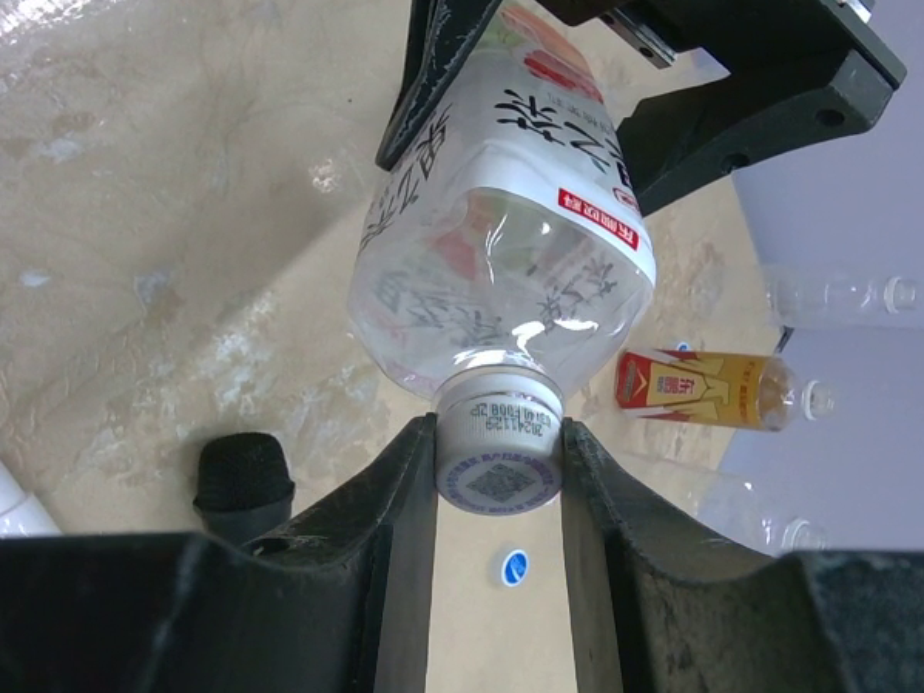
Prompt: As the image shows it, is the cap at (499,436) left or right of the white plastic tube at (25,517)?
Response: Right.

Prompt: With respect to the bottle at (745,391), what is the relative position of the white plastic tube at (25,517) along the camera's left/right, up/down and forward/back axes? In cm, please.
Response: Left: 39.3 cm; down: 4.2 cm; back: 23.0 cm.

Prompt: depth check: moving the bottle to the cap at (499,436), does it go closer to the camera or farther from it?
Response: Closer.

